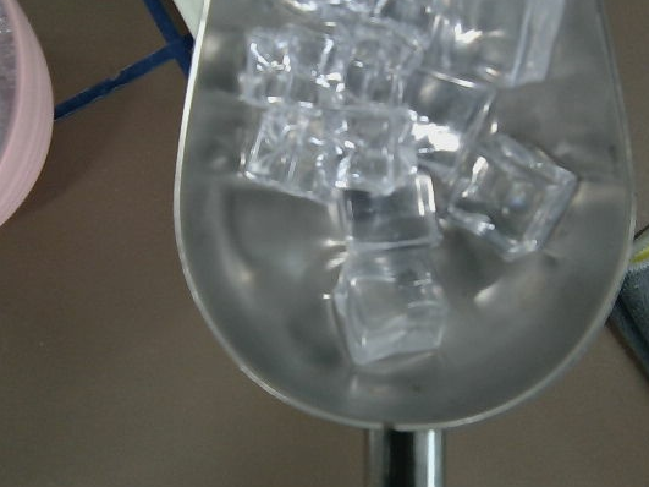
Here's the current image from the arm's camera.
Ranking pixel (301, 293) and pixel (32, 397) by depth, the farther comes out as pixel (32, 397).
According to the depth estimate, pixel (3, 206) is 294 mm from the camera.
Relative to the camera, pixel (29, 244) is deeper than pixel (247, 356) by 210 mm.
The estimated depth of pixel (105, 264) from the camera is 360 mm.
